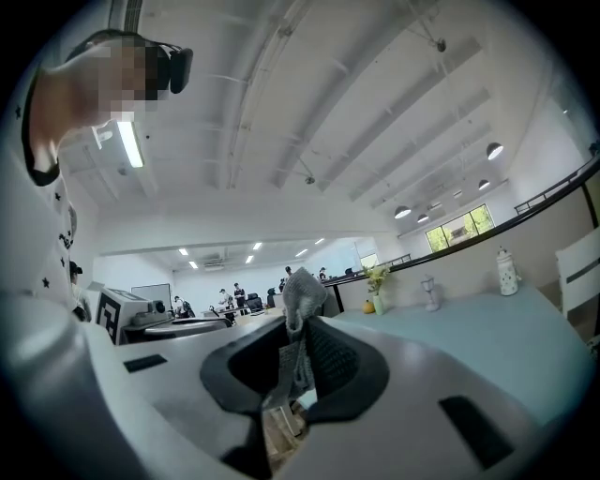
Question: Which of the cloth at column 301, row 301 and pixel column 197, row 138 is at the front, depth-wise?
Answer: cloth at column 301, row 301

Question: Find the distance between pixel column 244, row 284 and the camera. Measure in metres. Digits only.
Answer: 5.00

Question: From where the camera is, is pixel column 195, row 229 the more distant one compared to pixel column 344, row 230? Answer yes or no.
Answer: No

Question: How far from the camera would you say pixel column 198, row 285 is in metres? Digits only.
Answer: 4.37

